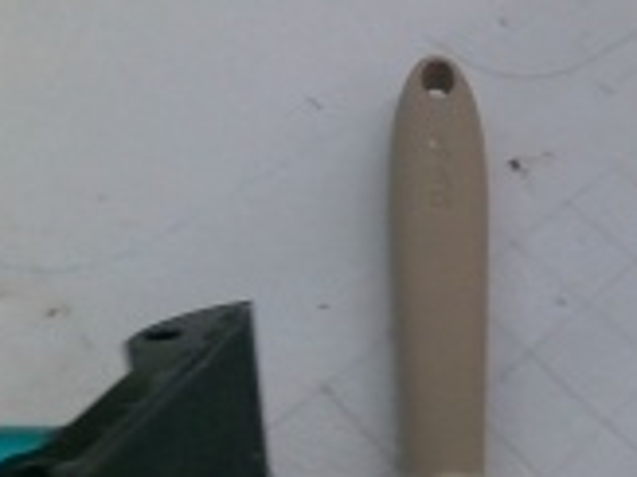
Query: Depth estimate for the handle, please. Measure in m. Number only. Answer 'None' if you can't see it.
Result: 0.181
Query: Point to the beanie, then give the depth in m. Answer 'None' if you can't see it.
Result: None
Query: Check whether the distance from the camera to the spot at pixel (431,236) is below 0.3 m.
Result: Yes.
